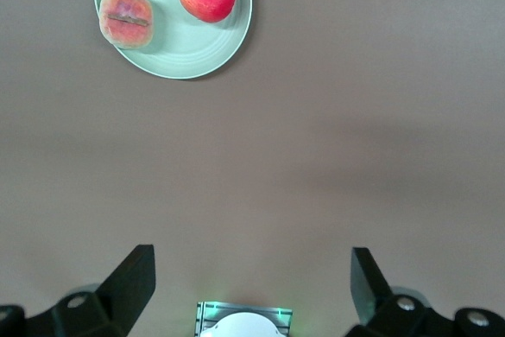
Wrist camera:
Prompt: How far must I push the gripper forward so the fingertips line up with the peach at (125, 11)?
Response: 306 mm.

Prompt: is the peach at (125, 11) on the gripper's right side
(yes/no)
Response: No.

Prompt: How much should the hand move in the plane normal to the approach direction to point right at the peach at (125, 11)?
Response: 191 mm left, 187 mm up.

